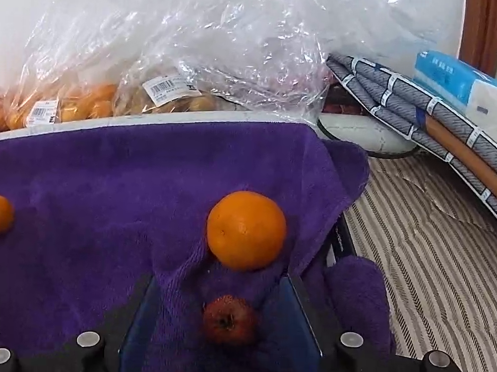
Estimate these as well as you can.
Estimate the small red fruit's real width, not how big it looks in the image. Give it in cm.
Maybe 2.3 cm.
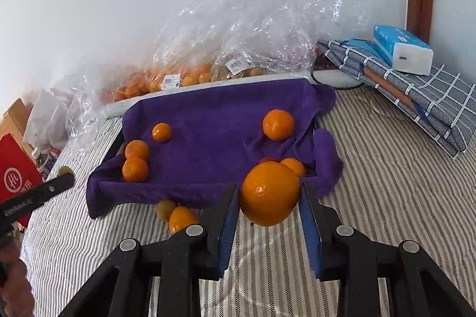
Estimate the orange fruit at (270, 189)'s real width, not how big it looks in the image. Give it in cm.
Maybe 2.9 cm.
